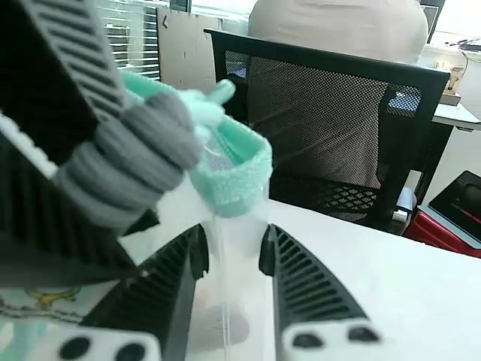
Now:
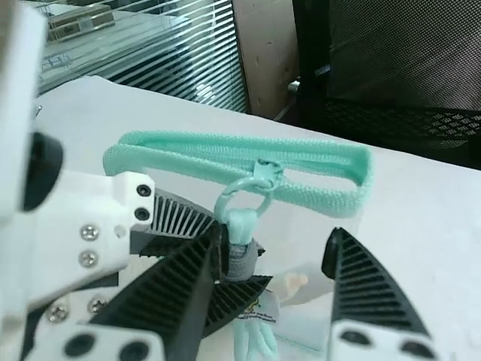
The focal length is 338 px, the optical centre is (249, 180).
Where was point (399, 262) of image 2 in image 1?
hidden
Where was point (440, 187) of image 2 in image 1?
[343, 240]
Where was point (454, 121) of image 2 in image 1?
[350, 195]
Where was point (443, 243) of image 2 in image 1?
[347, 287]
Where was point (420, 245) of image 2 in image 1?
hidden
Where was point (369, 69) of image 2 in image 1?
[282, 143]
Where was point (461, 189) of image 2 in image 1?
[360, 243]
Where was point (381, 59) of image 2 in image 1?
[292, 136]
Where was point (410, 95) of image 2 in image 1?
[316, 169]
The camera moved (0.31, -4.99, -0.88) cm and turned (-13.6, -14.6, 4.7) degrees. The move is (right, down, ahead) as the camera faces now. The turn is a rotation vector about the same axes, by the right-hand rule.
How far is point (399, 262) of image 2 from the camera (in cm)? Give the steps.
Match in image 1: hidden, so can't triangulate
Estimated depth ≈ 35.7 cm
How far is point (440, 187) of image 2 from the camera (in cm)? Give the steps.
Match in image 1: (343, 240)
Lens distortion: small
Without the rotation = (343, 240) rotated by (13.6, 14.6, -4.7) degrees = (446, 148)
Disparity in y = 148 - 187 = -39 px
Pixels from centre = 148 - 180 = -32 px
Depth = (focal length * move down - pixels from centre * move ahead) / disparity = (338 * (-4.99) - (-32) * (-0.88)) / (-39) = (-1686.62 - 28.16) / (-39) = -1714.78 / (-39) = 44.0 cm
